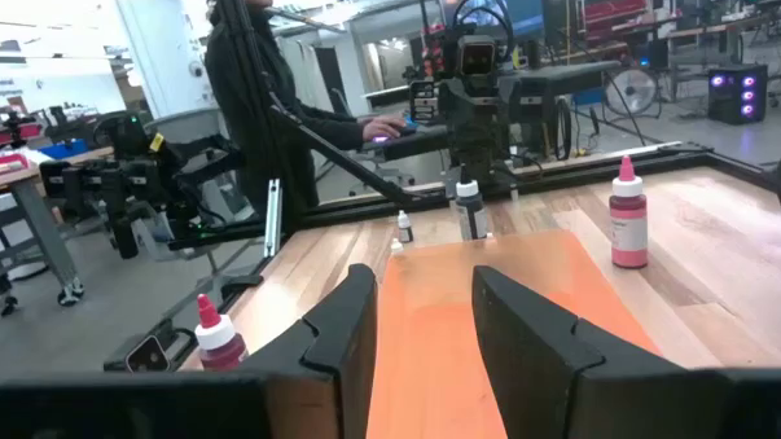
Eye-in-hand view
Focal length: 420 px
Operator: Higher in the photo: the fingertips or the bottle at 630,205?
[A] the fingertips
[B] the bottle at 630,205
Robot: [B] the bottle at 630,205
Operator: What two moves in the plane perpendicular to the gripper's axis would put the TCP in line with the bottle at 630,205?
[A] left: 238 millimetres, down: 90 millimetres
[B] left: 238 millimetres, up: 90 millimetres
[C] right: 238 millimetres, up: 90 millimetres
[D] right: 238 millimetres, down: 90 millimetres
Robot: [D] right: 238 millimetres, down: 90 millimetres
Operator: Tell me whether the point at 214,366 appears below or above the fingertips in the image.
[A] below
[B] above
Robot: [A] below
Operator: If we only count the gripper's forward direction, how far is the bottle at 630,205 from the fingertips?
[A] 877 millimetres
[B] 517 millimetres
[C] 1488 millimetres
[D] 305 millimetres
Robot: [D] 305 millimetres
